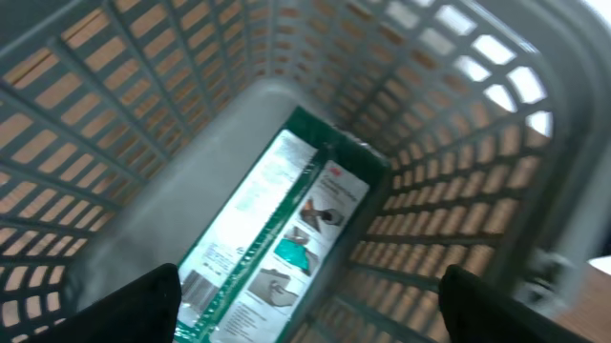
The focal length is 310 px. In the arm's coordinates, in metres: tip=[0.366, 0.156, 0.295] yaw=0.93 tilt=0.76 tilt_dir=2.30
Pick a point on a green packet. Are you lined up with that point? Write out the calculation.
Green packet: pixel (253, 261)
Where the gripper would land, going straight down: (263, 267)
Offset right in the picture: about -0.011 m
Offset up in the picture: about 0.007 m
Picture right, in the arm's axes = (cos(yaw), sin(yaw)) = (cos(0.93), sin(0.93)) = (0.598, 0.802)
Picture up, in the arm's axes = (-sin(yaw), cos(yaw)) = (-0.802, 0.598)
Move = offset right * picture right + offset up * picture up = -0.011 * (0.598, 0.802) + 0.007 * (-0.802, 0.598) = (-0.012, -0.005) m
Goal = tip + move = (0.366, 0.156) + (-0.012, -0.005) = (0.354, 0.151) m
Length of the move = sqrt((-0.012)^2 + (-0.005)^2) = 0.013 m
Lined up (within 0.02 m)? 0.013 < 0.02, so yes
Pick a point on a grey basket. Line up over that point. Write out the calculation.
Grey basket: pixel (154, 85)
Where the gripper would land, going straight down: (263, 267)
Offset right in the picture: about -0.098 m
Offset up in the picture: about 0.138 m
Picture right, in the arm's axes = (cos(yaw), sin(yaw)) = (cos(0.93), sin(0.93)) = (0.598, 0.802)
Picture up, in the arm's axes = (-sin(yaw), cos(yaw)) = (-0.802, 0.598)
Move = offset right * picture right + offset up * picture up = -0.098 * (0.598, 0.802) + 0.138 * (-0.802, 0.598) = (-0.169, 0.004) m
Goal = tip + move = (0.366, 0.156) + (-0.169, 0.004) = (0.197, 0.160) m
Length of the move = sqrt((-0.169)^2 + 0.004^2) = 0.169 m
Lined up before moving (within 0.02 m)? 0.169 >= 0.02, so no
